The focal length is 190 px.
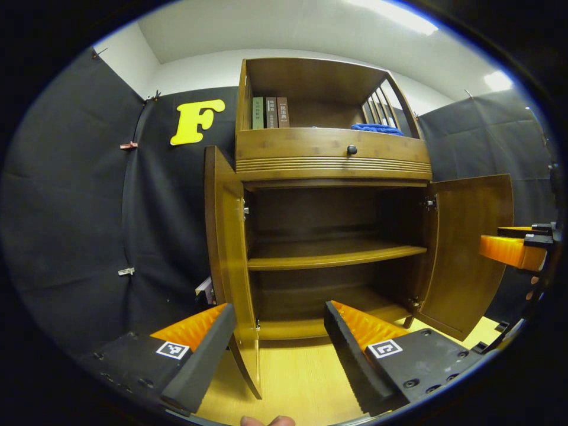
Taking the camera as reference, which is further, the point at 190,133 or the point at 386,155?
the point at 190,133

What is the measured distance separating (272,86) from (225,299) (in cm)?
91.2

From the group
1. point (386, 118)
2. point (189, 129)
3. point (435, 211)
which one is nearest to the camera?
point (435, 211)

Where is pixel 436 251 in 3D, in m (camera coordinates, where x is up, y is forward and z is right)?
(-0.121, 0.403, 0.443)

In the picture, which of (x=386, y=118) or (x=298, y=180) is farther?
(x=386, y=118)

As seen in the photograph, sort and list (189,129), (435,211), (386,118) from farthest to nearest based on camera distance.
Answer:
(189,129) > (386,118) > (435,211)

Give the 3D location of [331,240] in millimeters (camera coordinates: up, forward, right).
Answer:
(-121, 716, 184)

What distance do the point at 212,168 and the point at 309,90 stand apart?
0.858 meters

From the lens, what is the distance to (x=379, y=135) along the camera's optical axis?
44.1 cm

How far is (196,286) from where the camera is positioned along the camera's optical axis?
848mm

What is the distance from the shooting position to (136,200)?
0.752 m

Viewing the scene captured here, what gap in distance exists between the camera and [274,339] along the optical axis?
1.536 ft

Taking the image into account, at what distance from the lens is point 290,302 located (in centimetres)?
71.0

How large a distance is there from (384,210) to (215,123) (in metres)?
0.963

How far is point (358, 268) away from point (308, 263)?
49.4cm

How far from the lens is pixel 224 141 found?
85.6 centimetres

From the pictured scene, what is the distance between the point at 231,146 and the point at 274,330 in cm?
91.6

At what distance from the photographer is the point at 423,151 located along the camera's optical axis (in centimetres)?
43.7

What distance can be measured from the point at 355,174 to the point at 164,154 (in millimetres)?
904

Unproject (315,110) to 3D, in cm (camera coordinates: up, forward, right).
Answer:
(59.8, 83.0, 16.3)

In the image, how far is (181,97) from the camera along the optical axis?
814mm

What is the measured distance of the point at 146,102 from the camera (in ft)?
2.441
